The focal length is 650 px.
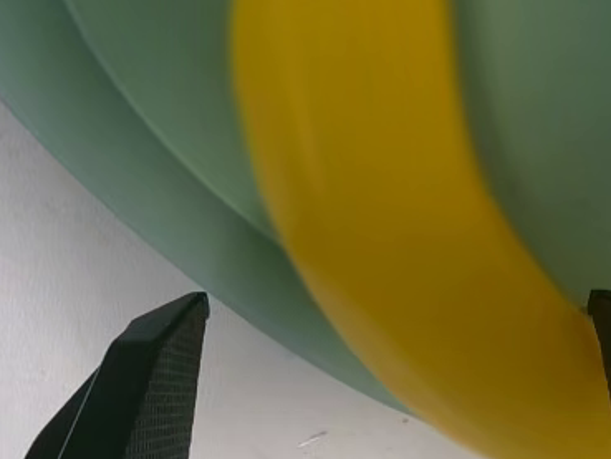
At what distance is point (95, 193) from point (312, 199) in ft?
0.141

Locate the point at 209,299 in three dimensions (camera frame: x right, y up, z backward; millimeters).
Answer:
(-20, -15, -137)

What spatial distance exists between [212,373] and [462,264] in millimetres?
60

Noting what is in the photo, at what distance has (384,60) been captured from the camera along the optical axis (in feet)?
0.380

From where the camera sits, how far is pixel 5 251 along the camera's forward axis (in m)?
0.133

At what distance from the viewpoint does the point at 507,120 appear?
130 mm

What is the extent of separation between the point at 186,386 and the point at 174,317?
12 millimetres

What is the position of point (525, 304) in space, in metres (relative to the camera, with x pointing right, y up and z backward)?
(0.043, -0.015, -0.125)

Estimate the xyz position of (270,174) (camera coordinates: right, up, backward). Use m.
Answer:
(-0.007, 0.011, -0.131)

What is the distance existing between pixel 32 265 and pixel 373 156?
7.2cm

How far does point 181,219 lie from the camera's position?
0.438ft

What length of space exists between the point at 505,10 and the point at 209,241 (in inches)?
2.88

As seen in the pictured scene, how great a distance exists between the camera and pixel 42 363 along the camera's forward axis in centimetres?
14.0

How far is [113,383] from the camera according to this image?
95 mm

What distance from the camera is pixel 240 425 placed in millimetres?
146

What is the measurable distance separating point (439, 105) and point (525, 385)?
0.057 metres

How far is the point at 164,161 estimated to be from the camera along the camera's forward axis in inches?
5.18

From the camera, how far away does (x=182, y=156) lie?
0.132m
